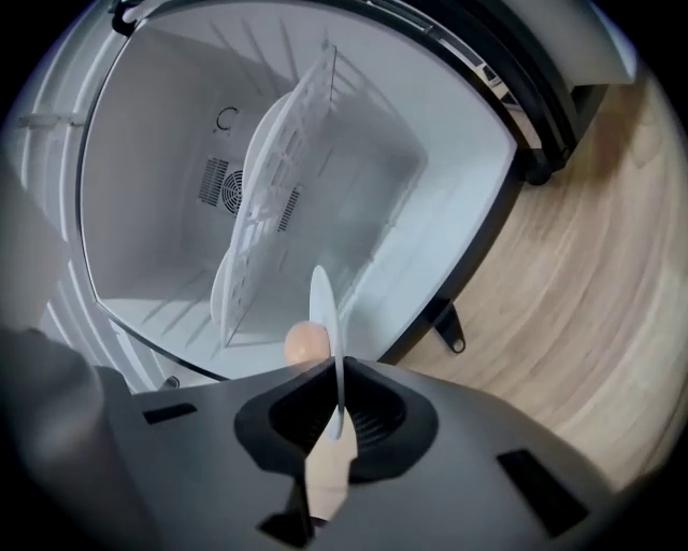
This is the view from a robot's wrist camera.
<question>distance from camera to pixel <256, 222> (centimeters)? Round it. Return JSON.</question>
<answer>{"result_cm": 16}</answer>
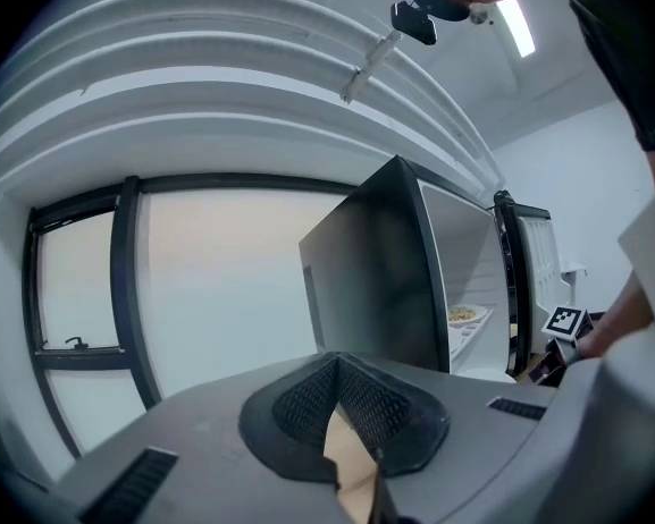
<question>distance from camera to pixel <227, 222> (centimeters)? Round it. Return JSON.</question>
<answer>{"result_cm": 83}</answer>
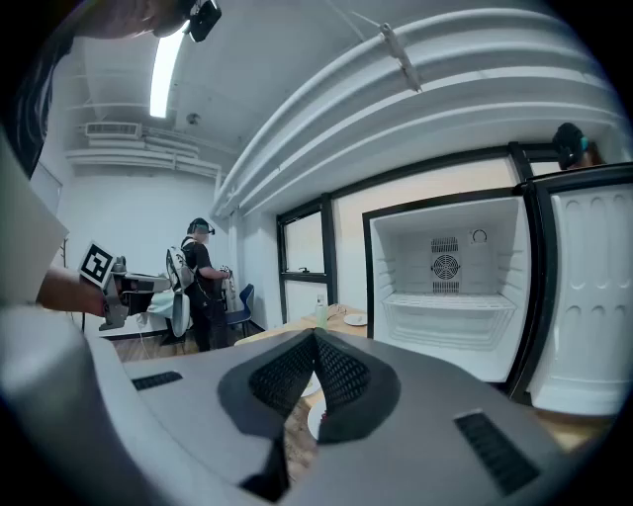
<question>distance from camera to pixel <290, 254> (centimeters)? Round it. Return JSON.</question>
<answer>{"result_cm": 202}</answer>
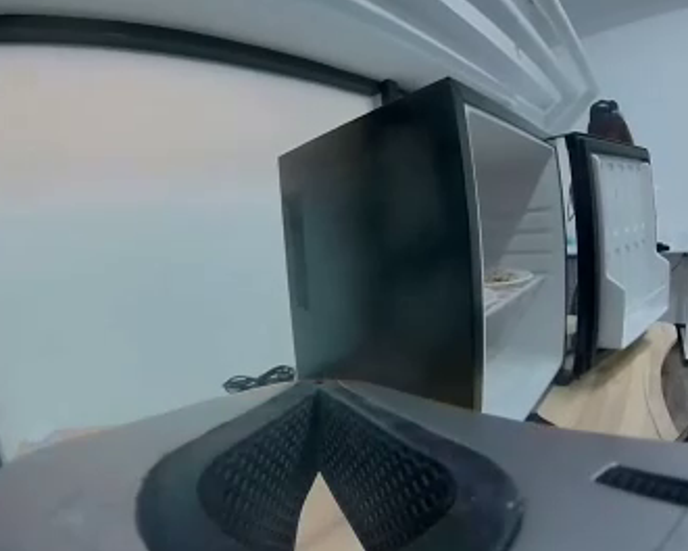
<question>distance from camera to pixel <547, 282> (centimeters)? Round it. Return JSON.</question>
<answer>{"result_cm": 58}</answer>
